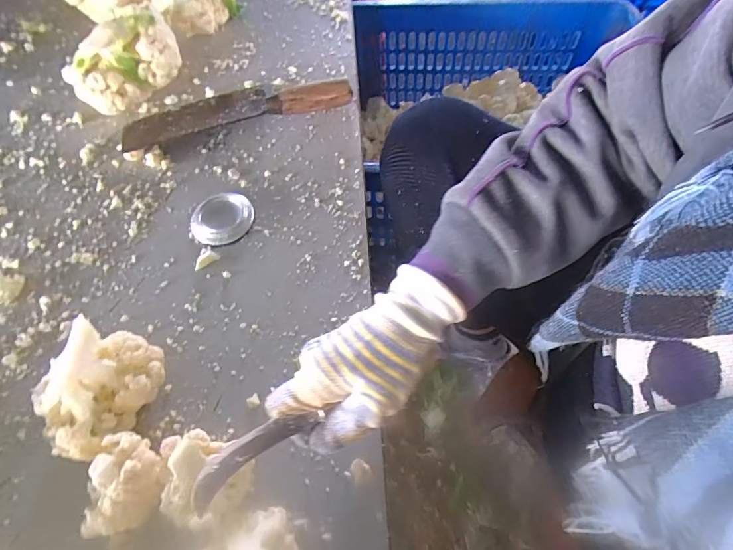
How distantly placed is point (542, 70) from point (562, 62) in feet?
0.107

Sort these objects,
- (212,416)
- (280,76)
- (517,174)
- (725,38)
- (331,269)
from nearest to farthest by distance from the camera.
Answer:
(725,38) < (517,174) < (212,416) < (331,269) < (280,76)

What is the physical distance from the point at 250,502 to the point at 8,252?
1.205ft

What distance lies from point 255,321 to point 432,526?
0.357 meters

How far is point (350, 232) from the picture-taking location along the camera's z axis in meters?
0.421

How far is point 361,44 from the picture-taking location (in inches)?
28.41

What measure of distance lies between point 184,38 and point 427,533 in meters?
0.712

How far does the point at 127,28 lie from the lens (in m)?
0.468

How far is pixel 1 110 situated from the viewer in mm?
538

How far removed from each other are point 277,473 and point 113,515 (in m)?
0.107

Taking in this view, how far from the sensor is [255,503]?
11.87 inches

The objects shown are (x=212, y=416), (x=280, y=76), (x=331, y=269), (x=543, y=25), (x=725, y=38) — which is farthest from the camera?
(x=543, y=25)

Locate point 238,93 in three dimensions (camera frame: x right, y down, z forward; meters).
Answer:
(-0.164, -0.232, 0.539)

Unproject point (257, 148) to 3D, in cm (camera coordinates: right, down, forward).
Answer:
(-12.5, -14.6, 48.6)

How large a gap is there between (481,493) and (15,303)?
21.82 inches

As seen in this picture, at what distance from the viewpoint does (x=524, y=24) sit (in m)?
0.670

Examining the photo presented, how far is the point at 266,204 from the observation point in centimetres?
44.5

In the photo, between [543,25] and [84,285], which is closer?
[84,285]

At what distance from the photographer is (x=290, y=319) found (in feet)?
1.246

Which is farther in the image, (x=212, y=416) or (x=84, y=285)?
(x=84, y=285)

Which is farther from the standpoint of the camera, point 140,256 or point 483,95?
point 483,95

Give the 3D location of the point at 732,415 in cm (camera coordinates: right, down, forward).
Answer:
(12.4, 4.8, 14.3)

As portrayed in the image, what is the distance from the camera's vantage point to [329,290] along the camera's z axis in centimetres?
39.1
